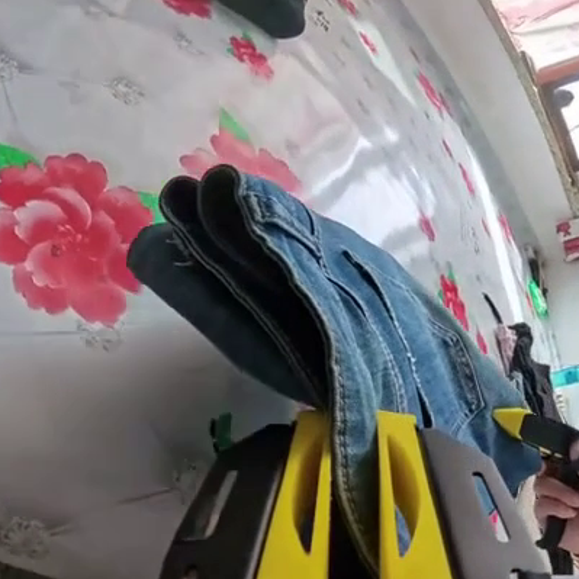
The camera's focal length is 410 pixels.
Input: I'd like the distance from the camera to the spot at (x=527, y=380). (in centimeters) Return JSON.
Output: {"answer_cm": 106.7}
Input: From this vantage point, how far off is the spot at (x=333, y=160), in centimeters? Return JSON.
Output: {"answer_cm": 68.5}
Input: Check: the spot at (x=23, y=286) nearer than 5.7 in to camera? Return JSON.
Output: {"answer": false}
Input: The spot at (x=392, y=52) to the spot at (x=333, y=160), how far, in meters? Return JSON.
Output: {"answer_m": 1.010}
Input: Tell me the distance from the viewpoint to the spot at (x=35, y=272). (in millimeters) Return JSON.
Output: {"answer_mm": 274}
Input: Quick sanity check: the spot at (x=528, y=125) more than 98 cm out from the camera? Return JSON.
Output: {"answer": true}
